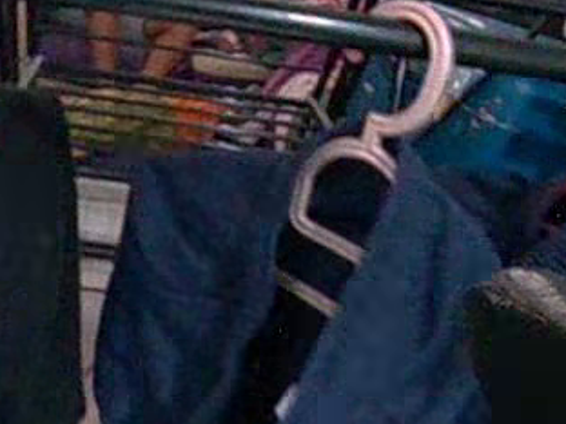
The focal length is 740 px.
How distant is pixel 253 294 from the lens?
424 millimetres

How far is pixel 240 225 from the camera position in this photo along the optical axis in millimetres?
438

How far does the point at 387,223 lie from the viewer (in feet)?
1.17

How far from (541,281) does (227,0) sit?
0.886 feet

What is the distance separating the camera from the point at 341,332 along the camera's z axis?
0.36m

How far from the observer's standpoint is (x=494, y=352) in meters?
0.10

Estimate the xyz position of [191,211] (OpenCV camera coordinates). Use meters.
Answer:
(-0.057, 0.000, 0.453)

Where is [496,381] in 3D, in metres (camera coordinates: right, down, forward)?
(0.027, 0.022, 0.100)

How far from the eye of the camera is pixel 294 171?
1.366 ft

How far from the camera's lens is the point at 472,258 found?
1.141 feet

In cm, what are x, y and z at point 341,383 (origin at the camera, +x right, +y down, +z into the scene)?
(2.8, 8.4, 36.3)

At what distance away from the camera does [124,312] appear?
0.48 metres

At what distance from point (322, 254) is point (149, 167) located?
127mm

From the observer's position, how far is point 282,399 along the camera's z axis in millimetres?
425
